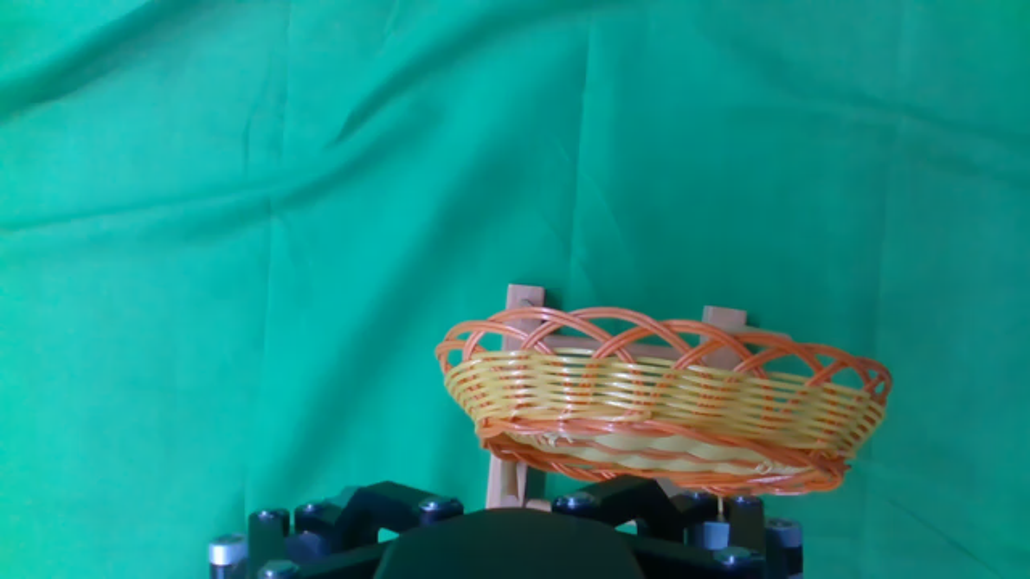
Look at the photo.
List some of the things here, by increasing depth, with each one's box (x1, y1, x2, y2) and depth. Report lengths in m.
- orange yellow wicker basket: [436, 307, 892, 495], 0.293 m
- wooden rack: [486, 285, 756, 510], 0.397 m

